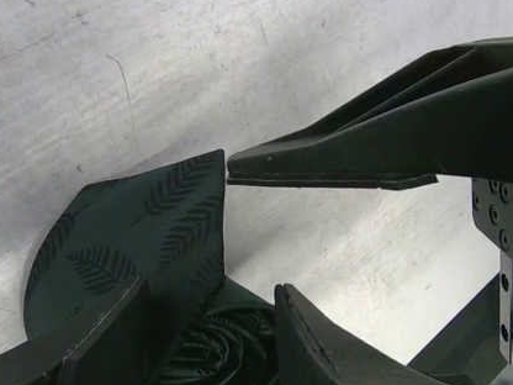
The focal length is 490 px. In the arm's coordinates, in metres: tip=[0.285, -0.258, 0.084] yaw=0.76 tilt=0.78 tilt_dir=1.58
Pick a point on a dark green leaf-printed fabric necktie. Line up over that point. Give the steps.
Dark green leaf-printed fabric necktie: at (151, 225)
Where the gripper would land: (205, 288)
Gap right in the picture ≈ -0.007 m
Gap up in the picture ≈ 0.015 m
Picture right, in the arm's axes = (cos(yaw), sin(yaw)) = (cos(0.76), sin(0.76)) = (0.725, 0.689)
Picture up, in the arm's axes = (-sin(yaw), cos(yaw)) = (-0.689, 0.725)
Move = gap right * picture right + gap up * picture up = -0.007 * (0.725, 0.689) + 0.015 * (-0.689, 0.725) = (-0.015, 0.006) m
New position = tip + move = (0.285, -0.258) + (-0.015, 0.006) = (0.270, -0.252) m
Length of the move = sqrt((-0.015)^2 + 0.006^2) = 0.016 m
Lined up already (within 0.02 m)? 0.016 < 0.02, so yes
